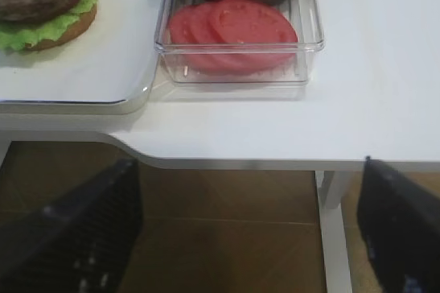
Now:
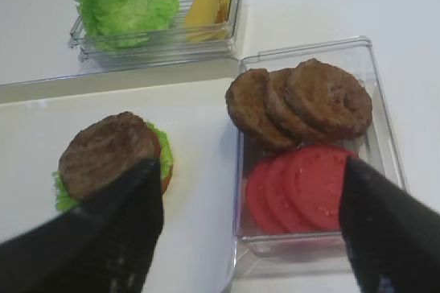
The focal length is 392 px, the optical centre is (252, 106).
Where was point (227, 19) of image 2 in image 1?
out of view
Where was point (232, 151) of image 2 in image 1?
[160, 6]
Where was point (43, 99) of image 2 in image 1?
out of view
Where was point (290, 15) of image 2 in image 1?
out of view
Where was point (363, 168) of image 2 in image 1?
on the gripper
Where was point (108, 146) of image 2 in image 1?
out of view
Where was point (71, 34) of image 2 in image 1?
out of view
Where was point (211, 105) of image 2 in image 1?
out of view
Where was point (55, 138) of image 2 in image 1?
out of view
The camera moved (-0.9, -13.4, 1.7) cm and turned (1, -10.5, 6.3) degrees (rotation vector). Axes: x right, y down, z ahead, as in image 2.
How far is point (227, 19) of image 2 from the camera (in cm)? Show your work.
Same point in image 1: out of view, so can't triangulate
Depth ≈ 43.1 cm
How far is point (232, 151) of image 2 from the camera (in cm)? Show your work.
Same point in image 1: (160, 6)
Lens distortion: small
Corrected for the turn = (160, 6) rotated by (-1, 10.5, -6.3) degrees = (224, 22)
Shift in y = 22 - 151 = -129 px
Pixels from centre = 22 - 106 = -84 px
Depth = (focal length · move down - pixels from centre · move ahead) / shift = (392 · (-13.4) - (-84) · 1.7) / (-129) = (-5252.8 - (-142.8)) / (-129) = -5110 / (-129) = 39.6 cm
